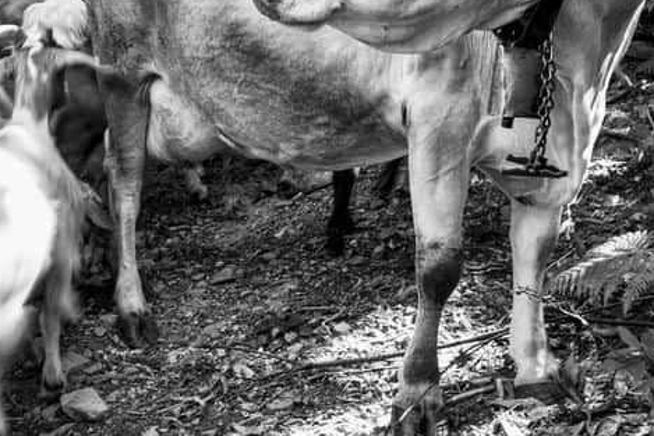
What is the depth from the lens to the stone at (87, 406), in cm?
493.0
